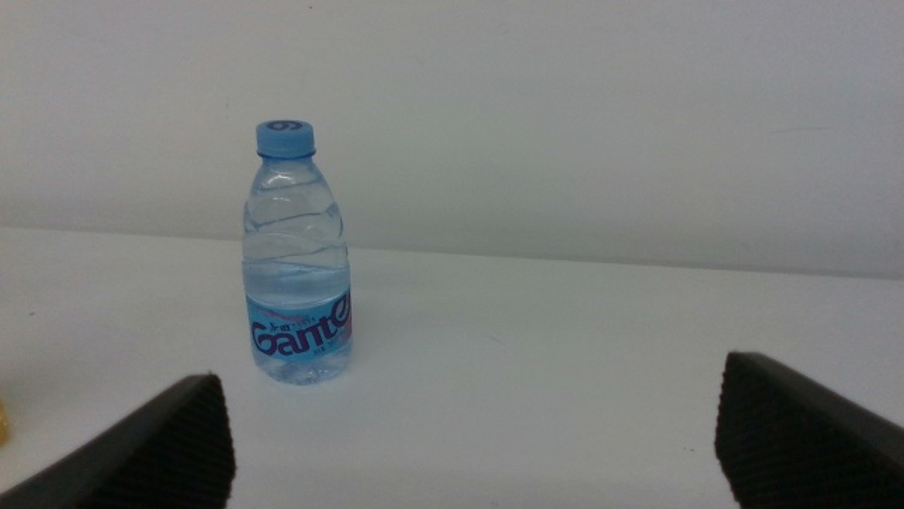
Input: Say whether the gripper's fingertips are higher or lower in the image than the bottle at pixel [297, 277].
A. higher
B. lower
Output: B
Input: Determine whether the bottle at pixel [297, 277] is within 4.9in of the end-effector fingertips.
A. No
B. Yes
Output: A
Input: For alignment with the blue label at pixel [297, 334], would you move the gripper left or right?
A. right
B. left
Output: B
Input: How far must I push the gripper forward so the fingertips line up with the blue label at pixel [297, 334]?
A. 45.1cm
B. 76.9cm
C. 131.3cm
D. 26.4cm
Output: D
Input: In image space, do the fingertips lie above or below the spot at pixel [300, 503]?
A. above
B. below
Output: A
